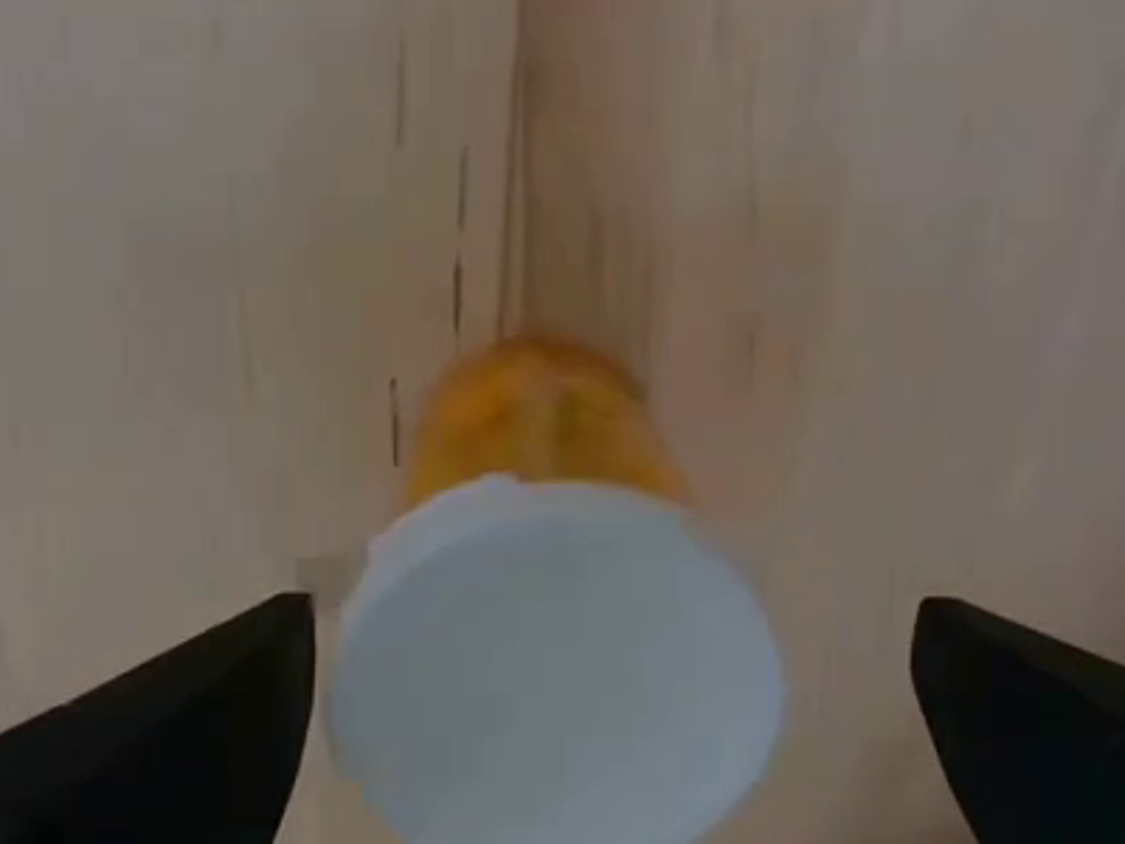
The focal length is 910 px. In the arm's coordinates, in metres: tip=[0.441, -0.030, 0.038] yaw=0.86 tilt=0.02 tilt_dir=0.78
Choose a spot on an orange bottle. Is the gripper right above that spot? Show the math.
Orange bottle: at (549, 662)
Where the gripper would land: (633, 645)
Error right in the image ≈ -0.010 m
Error up in the image ≈ 0.012 m
Image right, in the arm's axes = (cos(yaw), sin(yaw)) = (cos(0.86), sin(0.86)) = (0.652, 0.758)
Image up, in the arm's axes = (-sin(yaw), cos(yaw)) = (-0.758, 0.652)
Move = error right × image right + error up × image up = -0.010 × (0.652, 0.758) + 0.012 × (-0.758, 0.652) = (-0.016, 0.000) m
Target = tip + move = (0.441, -0.030) + (-0.016, 0.000) = (0.425, -0.030) m
Length of the move = √((-0.016)² + 0.000²) = 0.016 m
Lined up (within 0.02 m)? 0.016 < 0.02, so yes
